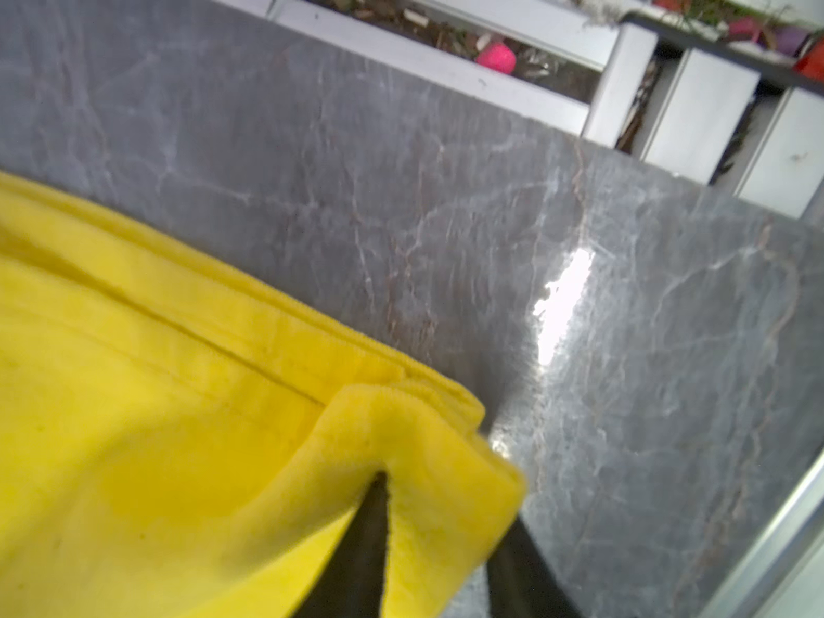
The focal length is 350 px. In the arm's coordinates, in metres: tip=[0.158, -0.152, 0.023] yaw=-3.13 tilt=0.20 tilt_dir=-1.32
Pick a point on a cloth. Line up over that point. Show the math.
Cloth: pixel (167, 425)
Spot straight below the gripper: (432, 505)
Error right in the image ≈ -0.079 m
Error up in the image ≈ 0.015 m
Image right, in the arm's axes = (cos(yaw), sin(yaw)) = (cos(-3.13), sin(-3.13)) = (-1.000, -0.012)
Image up, in the arm's axes = (-sin(yaw), cos(yaw)) = (0.012, -1.000)
Move = error right * image right + error up * image up = -0.079 * (-1.000, -0.012) + 0.015 * (0.012, -1.000) = (0.079, -0.014) m
New position = tip + move = (0.158, -0.152) + (0.079, -0.014) = (0.237, -0.166) m
Length of the move = sqrt(0.079^2 + (-0.014)^2) = 0.080 m
Lined up before moving (within 0.02 m)? 0.080 >= 0.02, so no
